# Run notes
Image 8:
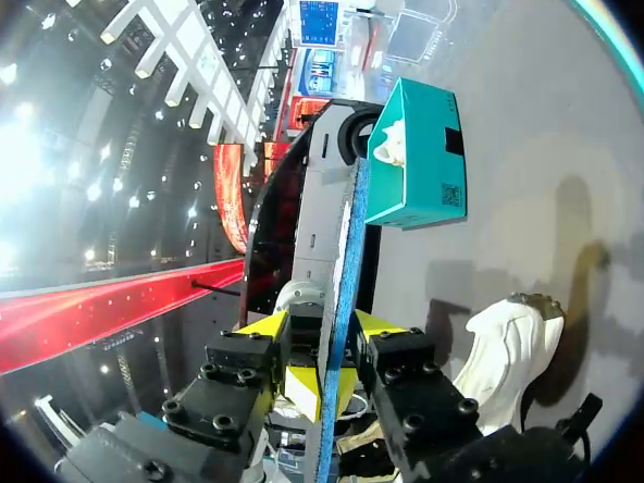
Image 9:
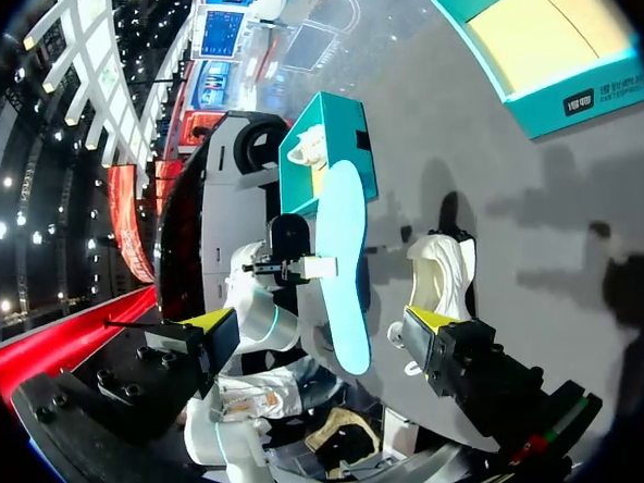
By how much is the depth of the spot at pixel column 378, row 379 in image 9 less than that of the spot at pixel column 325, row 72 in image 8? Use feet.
17.2 feet
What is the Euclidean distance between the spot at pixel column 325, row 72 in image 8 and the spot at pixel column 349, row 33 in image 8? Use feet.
5.7 feet
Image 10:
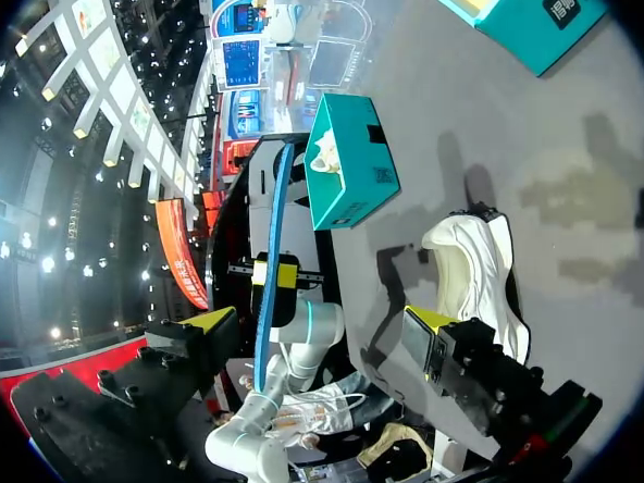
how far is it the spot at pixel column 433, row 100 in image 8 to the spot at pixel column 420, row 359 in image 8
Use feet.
1.7 feet
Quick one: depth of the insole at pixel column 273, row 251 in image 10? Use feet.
0.7 feet
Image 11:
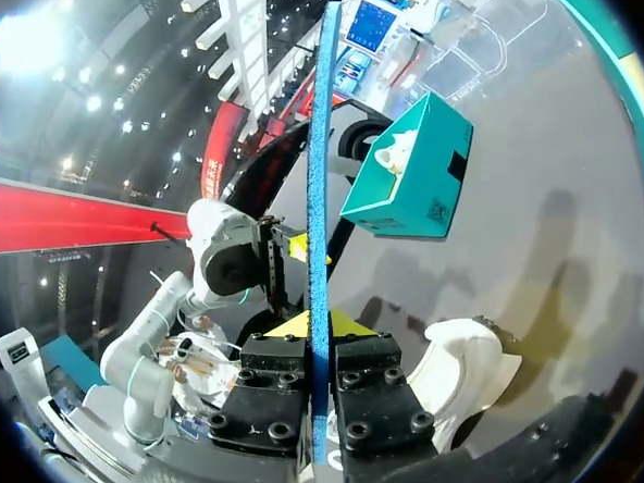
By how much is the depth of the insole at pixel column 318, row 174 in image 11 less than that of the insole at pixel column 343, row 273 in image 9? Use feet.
0.6 feet
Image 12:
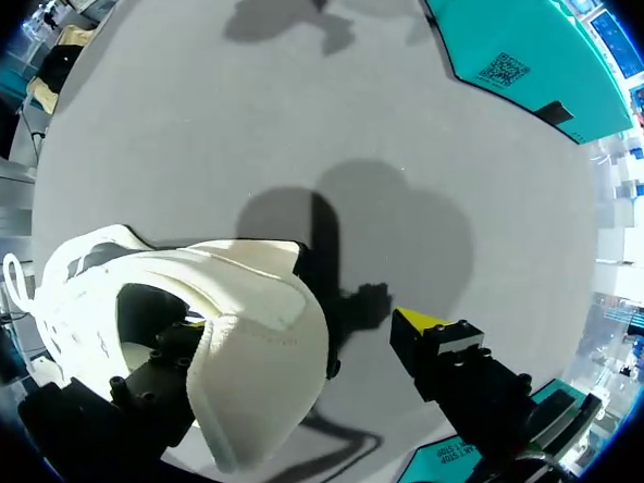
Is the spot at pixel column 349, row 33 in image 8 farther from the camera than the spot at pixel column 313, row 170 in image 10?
yes
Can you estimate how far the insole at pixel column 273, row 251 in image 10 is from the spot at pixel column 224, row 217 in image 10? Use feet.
8.8 feet
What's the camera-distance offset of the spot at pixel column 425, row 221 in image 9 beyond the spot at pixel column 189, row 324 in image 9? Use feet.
1.2 feet
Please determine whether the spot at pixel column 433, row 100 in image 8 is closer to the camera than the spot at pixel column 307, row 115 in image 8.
yes
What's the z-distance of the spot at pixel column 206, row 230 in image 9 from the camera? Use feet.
8.0 feet
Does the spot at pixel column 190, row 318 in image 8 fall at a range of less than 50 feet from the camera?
yes
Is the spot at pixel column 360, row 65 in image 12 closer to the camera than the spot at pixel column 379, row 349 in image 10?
yes
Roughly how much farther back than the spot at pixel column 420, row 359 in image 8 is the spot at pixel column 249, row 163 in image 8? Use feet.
21.8 feet
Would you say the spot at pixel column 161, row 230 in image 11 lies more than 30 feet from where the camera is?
no
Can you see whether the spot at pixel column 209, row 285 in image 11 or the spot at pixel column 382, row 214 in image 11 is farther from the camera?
the spot at pixel column 382, row 214 in image 11
